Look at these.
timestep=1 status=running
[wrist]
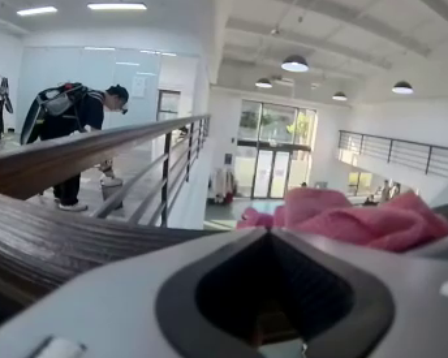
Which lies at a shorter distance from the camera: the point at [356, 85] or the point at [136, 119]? point at [136, 119]
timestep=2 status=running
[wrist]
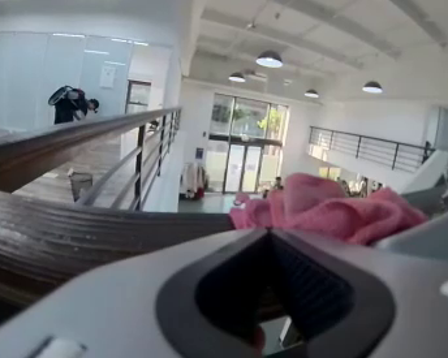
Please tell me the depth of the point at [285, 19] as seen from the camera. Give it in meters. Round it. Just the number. 3.4
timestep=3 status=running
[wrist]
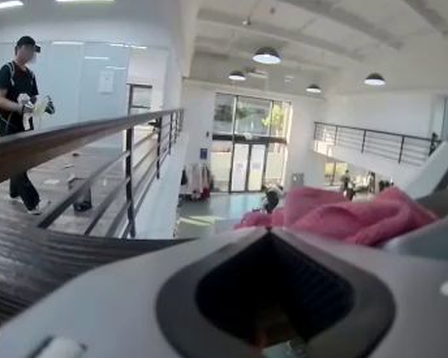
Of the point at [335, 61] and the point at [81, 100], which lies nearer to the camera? point at [81, 100]
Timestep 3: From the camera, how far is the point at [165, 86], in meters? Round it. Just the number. 3.9
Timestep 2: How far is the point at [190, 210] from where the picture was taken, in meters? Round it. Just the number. 7.2
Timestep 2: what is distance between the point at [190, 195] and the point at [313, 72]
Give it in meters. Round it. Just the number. 6.8
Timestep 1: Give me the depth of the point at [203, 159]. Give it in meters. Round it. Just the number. 4.2
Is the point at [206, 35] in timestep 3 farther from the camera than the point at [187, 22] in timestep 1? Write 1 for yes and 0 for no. 1
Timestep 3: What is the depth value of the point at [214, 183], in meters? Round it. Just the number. 8.1
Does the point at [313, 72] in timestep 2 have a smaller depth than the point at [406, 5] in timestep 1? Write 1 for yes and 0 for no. 0
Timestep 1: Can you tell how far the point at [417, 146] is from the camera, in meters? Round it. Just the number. 3.9
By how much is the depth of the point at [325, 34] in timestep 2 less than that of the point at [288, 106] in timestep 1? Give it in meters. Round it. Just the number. 3.4
